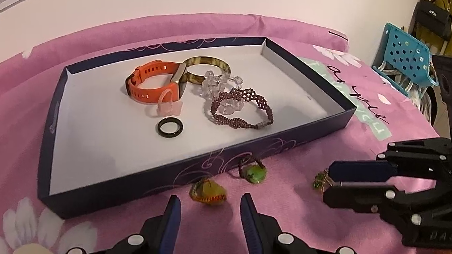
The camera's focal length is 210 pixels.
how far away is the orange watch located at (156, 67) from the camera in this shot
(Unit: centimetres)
~22.5 centimetres.
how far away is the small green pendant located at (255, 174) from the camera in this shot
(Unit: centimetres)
~15.0 centimetres.
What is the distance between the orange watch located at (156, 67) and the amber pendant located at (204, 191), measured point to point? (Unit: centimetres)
~16.4 centimetres.
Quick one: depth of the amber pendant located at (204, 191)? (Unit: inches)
~5.2 inches.
